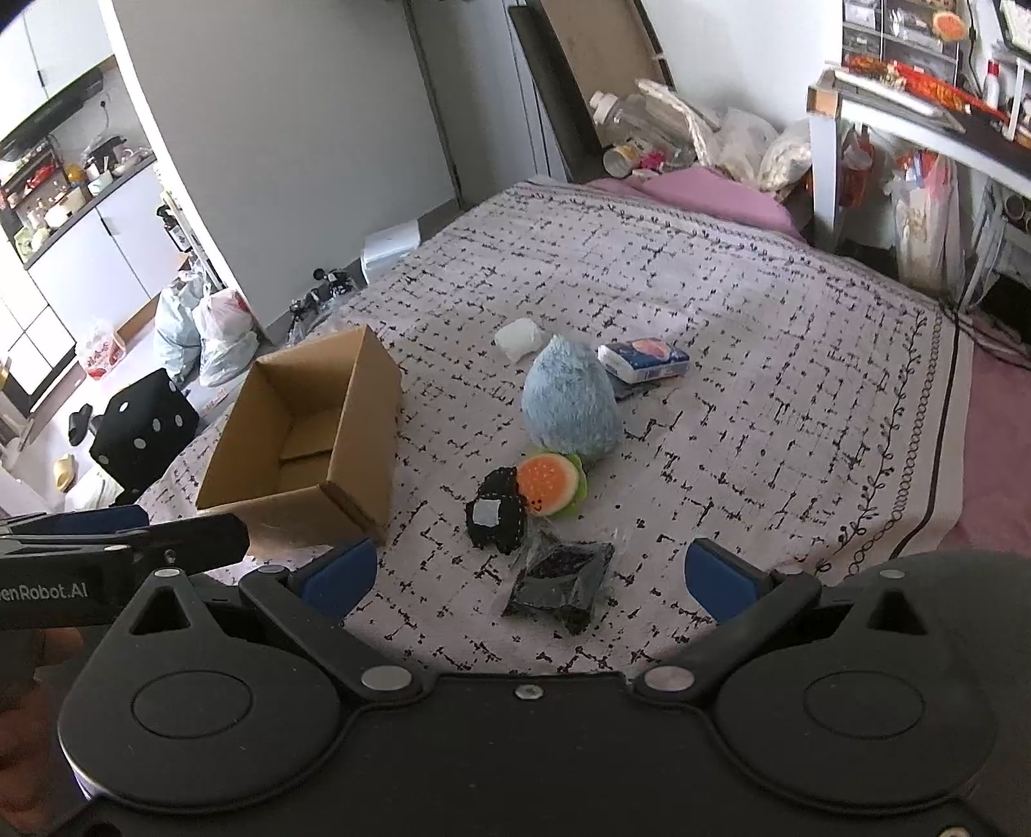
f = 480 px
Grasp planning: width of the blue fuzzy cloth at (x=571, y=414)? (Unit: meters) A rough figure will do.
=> 0.07 meters
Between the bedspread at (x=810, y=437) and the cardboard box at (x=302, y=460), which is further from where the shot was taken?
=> The cardboard box
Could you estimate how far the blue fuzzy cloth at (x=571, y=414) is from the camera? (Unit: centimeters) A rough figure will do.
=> 35 centimeters
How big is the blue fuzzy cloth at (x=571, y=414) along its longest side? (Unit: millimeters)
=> 96 millimeters
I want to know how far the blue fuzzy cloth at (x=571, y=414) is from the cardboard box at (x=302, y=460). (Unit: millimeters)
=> 302 millimeters
